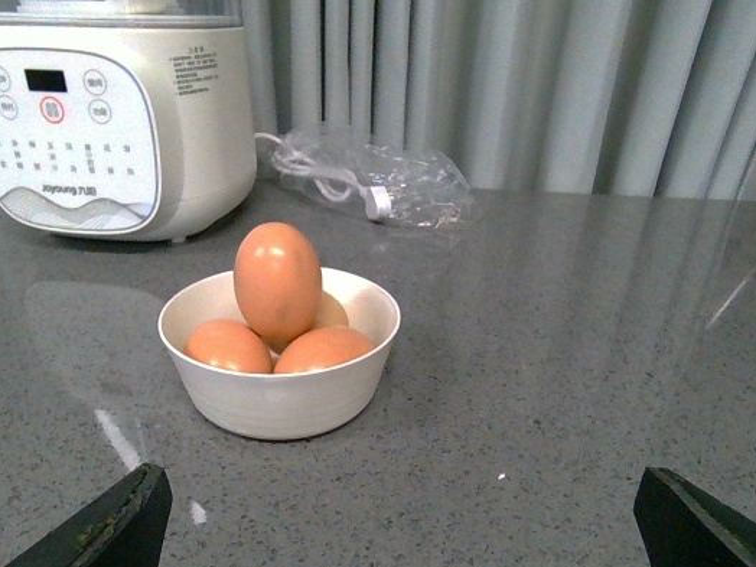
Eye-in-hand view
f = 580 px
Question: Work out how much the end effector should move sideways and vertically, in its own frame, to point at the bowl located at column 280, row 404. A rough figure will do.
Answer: Shift 4 centimeters left and 8 centimeters down.

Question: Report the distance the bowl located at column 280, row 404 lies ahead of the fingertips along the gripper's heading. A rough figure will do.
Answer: Still 13 centimeters.

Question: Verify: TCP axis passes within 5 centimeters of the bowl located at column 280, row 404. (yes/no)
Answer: No

